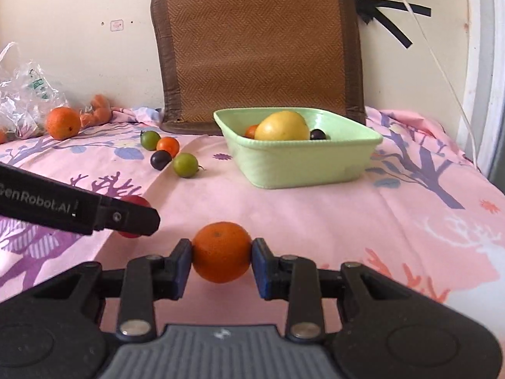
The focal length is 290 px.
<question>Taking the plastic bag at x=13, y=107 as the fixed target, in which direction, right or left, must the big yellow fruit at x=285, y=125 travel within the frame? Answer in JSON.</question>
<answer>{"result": "left"}</answer>
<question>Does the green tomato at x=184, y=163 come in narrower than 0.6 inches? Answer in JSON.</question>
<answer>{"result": false}</answer>
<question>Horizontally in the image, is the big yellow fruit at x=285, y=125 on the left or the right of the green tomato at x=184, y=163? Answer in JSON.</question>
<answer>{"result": "right"}</answer>
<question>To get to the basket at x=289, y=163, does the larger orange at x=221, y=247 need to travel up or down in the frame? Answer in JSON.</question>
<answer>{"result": "up"}</answer>
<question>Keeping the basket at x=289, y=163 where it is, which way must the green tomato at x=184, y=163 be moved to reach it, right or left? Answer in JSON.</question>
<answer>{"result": "right"}</answer>
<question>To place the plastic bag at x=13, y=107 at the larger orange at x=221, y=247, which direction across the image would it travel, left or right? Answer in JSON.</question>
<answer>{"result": "right"}</answer>
